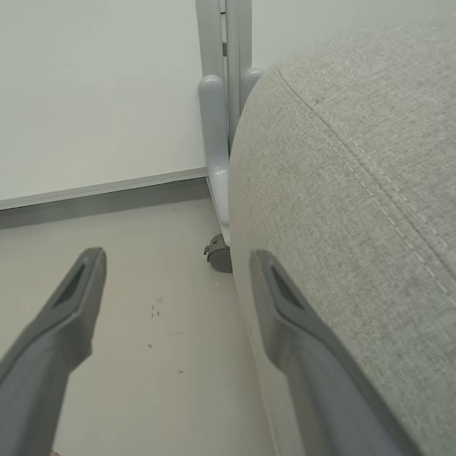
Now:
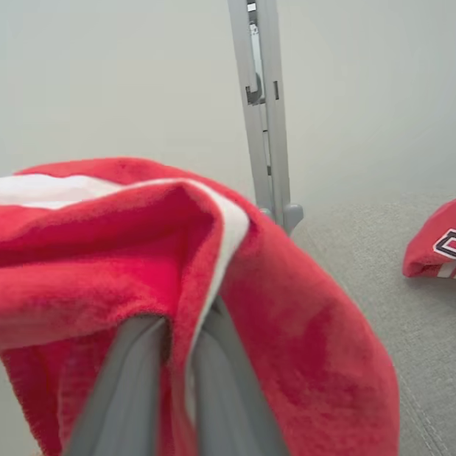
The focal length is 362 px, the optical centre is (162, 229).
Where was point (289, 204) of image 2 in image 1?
[249, 71]
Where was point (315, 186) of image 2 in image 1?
[286, 42]
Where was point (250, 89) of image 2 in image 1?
out of view
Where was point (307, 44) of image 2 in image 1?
out of view
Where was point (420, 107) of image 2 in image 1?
out of view
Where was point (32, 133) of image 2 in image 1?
out of view
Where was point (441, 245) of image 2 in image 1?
out of view
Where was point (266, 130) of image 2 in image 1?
out of view
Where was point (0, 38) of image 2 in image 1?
out of view
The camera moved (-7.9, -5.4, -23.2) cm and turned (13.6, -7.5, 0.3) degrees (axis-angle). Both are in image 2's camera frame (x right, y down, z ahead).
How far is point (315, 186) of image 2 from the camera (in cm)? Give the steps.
Same point in image 1: (286, 42)
Lens distortion: small
Corrected for the turn = (286, 42) rotated by (-13.6, 7.5, -0.3) degrees = (327, 133)
Disparity in y = 133 − 186 = -53 px
Pixels from centre = 133 − 229 = -96 px
Depth = (focal length × move down − pixels from centre × move ahead) / disparity = (362 × (-5.4) − (-96) × (-23.2)) / (-53) = (-1954.8 − 2227.2) / (-53) = -4182 / (-53) = 78.9 cm
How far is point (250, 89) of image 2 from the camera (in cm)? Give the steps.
Same point in image 1: out of view, so can't triangulate
Estimated depth ≈ 71.1 cm
